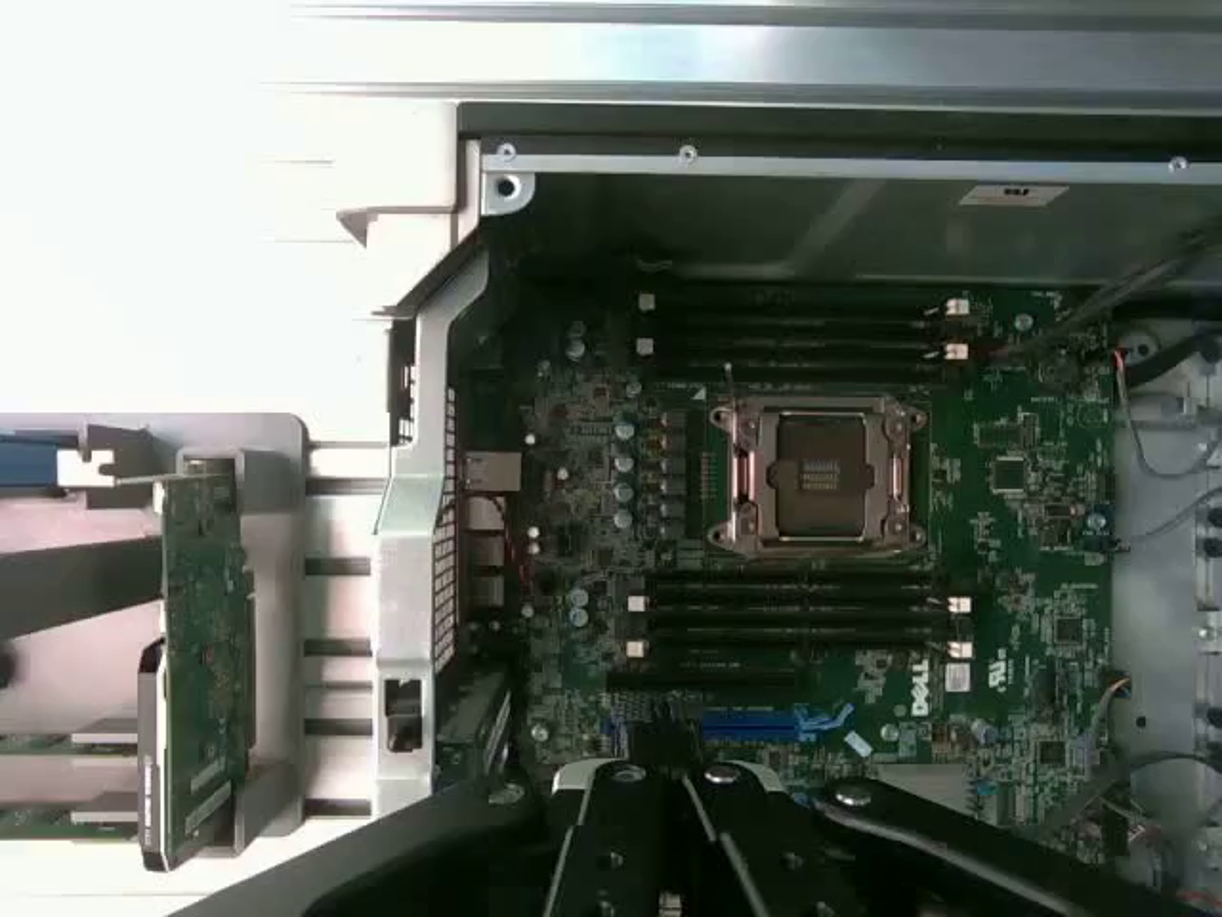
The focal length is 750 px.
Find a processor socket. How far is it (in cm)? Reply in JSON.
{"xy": [816, 463], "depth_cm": 35.2}
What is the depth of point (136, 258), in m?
0.37
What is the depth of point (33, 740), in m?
0.36
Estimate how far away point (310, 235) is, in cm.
37.1
